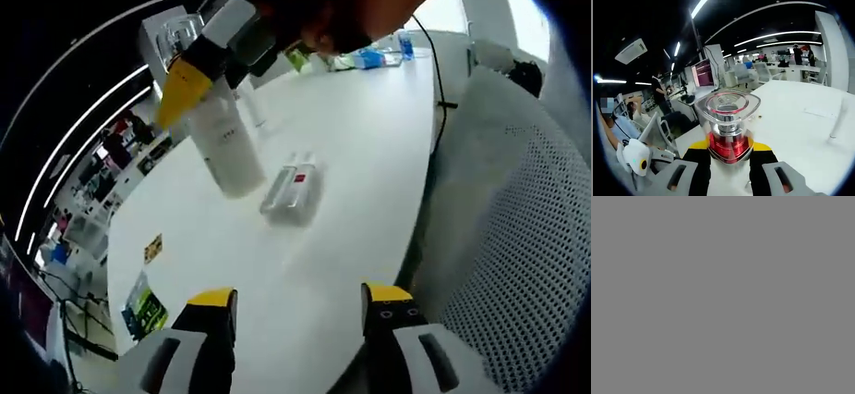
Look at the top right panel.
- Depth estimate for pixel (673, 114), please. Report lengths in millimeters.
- around 1218 millimeters
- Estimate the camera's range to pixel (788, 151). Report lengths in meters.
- around 0.205 meters
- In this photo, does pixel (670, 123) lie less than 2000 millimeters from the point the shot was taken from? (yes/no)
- yes
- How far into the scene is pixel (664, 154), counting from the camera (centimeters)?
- around 13.2 centimeters
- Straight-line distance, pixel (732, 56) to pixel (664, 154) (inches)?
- around 225.0 inches
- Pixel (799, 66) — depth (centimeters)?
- around 184.6 centimeters
